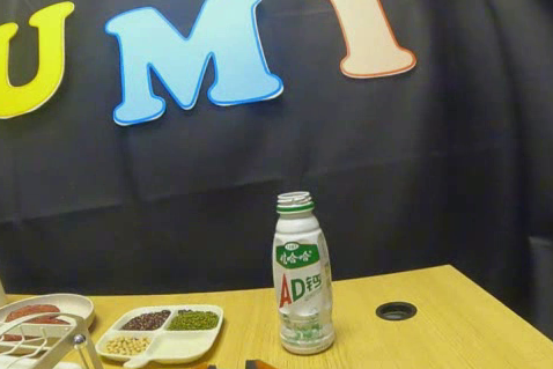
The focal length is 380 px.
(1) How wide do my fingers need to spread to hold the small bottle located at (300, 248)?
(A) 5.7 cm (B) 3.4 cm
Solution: A
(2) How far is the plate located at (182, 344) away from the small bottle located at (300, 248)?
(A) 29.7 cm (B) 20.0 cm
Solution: B
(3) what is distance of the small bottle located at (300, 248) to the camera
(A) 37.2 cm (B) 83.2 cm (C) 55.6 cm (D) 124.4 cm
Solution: A
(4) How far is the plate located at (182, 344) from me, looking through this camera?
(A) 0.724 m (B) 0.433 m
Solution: B
